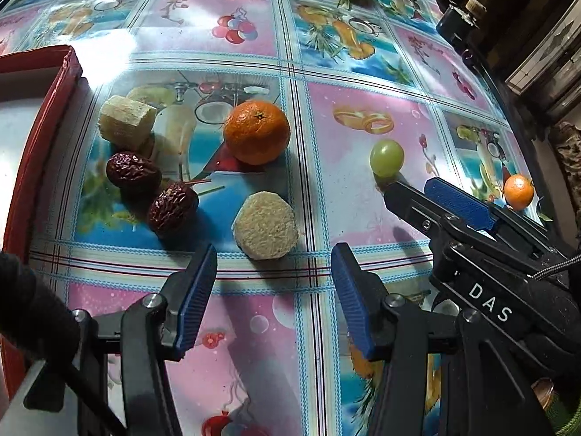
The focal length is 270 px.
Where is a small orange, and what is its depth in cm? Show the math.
Location: (255, 131)
Edges: (233, 154), (279, 108)
Apparent span = sqrt((279 - 233)**2 + (154 - 108)**2) = 65 px
True span ~ 3.5 cm
Depth = focal length * true span / apparent span = 270 * 3.5 / 65 = 14.5 cm
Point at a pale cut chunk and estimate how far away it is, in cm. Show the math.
Location: (266, 232)
Edges: (243, 205), (289, 251)
Apparent span = sqrt((289 - 243)**2 + (251 - 205)**2) = 65 px
True span ~ 3.0 cm
Depth = focal length * true span / apparent span = 270 * 3.0 / 65 = 12.5 cm
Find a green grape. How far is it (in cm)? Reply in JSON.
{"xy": [388, 153], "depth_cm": 16.2}
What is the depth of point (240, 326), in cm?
11.9
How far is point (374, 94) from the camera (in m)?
0.213
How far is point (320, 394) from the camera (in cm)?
10.8
